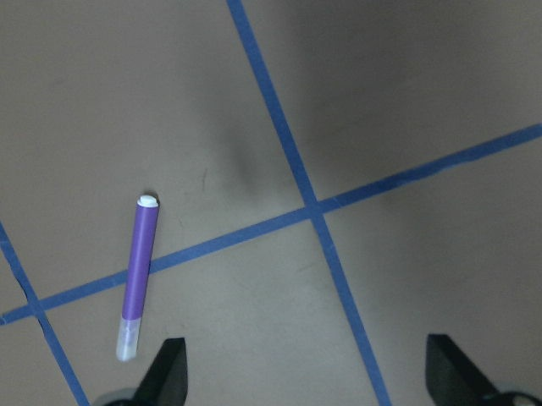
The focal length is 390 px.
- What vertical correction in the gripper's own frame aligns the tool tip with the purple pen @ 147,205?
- Up: 1.6 in.
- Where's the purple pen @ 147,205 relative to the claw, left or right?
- Left.
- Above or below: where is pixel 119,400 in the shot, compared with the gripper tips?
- Below.
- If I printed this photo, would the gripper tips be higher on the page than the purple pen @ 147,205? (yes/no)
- No.
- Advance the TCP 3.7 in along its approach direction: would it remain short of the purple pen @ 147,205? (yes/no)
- Yes.
